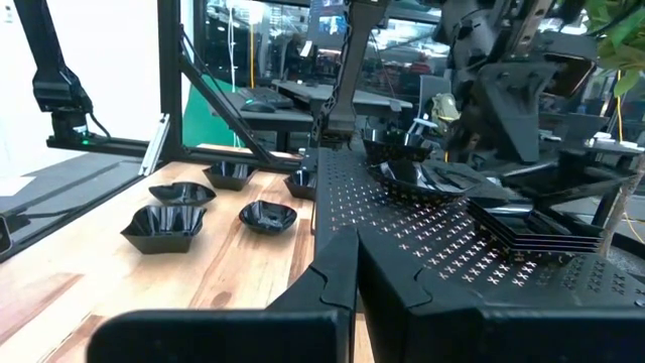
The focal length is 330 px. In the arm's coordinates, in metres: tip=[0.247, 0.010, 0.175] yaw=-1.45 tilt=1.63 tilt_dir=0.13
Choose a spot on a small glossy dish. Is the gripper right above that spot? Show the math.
Small glossy dish: pixel (164, 226)
Going straight down, the gripper lands: below the image
Gap right in the image: about -0.223 m
Gap up in the image: about 0.308 m
Image right, in the arm's axes = (cos(yaw), sin(yaw)) = (cos(-1.45), sin(-1.45)) = (0.121, -0.993)
Image up, in the arm's axes = (-sin(yaw), cos(yaw)) = (0.993, 0.121)
Move = gap right * image right + gap up * image up = -0.223 * (0.121, -0.993) + 0.308 * (0.993, 0.121) = (0.279, 0.259) m
New position = tip + move = (0.247, 0.010) + (0.279, 0.259) = (0.526, 0.269) m
Length of the move = sqrt(0.279^2 + 0.259^2) = 0.381 m
Lined up (within 0.02 m)? 0.381 >= 0.02, so no
